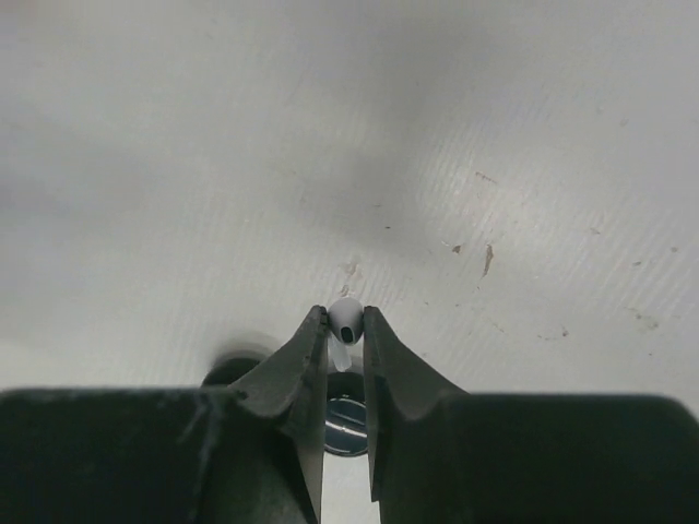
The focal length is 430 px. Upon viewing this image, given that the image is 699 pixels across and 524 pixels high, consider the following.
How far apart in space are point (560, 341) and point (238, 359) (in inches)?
6.71

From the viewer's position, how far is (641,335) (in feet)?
0.700

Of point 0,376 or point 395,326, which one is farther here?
point 0,376

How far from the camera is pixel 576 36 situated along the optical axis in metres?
0.177

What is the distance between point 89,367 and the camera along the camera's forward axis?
0.821 feet

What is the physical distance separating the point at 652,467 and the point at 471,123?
0.594 ft

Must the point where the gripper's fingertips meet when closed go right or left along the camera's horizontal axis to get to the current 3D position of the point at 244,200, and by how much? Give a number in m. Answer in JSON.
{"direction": "left", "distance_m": 0.052}

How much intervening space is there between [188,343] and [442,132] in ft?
0.576

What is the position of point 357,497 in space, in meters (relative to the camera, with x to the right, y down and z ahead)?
(0.004, 0.144, 0.262)

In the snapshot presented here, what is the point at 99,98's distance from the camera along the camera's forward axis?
20.2 centimetres

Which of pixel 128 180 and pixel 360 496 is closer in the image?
pixel 128 180

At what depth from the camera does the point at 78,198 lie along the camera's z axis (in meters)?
0.218

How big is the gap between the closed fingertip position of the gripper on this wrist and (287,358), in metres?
0.054

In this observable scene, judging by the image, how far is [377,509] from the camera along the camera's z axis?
82 millimetres

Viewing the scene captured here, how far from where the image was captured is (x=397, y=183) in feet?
0.662

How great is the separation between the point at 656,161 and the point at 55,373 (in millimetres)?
342

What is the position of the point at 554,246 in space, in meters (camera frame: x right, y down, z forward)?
(0.098, -0.009, 0.204)

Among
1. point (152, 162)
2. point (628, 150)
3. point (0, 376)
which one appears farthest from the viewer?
point (0, 376)

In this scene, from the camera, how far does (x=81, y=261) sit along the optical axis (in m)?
0.230

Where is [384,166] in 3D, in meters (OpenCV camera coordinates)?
(0.016, -0.046, 0.200)

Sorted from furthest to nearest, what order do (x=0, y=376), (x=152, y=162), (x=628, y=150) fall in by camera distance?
(x=0, y=376)
(x=152, y=162)
(x=628, y=150)

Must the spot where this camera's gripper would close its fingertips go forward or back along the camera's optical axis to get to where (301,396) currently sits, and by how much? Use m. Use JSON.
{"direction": "back", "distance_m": 0.075}

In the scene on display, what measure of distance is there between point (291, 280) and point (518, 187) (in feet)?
0.394

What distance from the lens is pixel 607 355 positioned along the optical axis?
218 millimetres

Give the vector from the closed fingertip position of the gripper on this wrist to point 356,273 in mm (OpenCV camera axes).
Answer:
(4, -13, 68)

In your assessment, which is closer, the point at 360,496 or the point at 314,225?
the point at 314,225

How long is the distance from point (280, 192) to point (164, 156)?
6.0 centimetres
